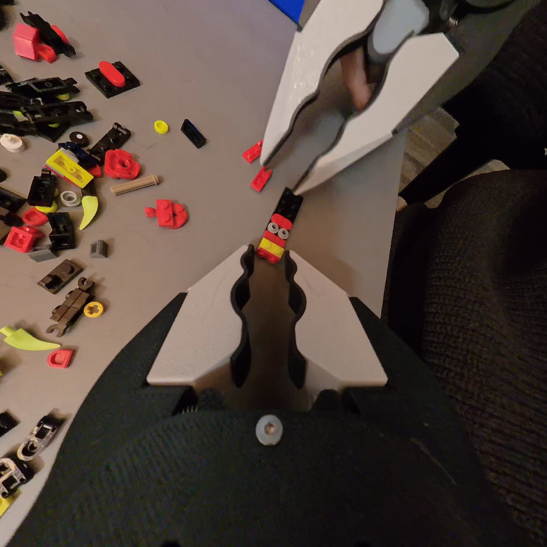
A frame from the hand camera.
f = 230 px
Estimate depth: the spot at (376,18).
4.3 inches.
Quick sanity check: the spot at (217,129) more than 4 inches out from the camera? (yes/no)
Yes.
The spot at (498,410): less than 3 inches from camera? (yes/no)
No.
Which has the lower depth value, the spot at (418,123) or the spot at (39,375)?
The spot at (39,375).
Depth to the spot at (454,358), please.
5.3 inches.
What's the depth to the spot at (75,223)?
4.7 inches.
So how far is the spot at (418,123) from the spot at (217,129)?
83.7 inches.
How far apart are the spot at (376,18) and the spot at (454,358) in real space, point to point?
7.2 inches.
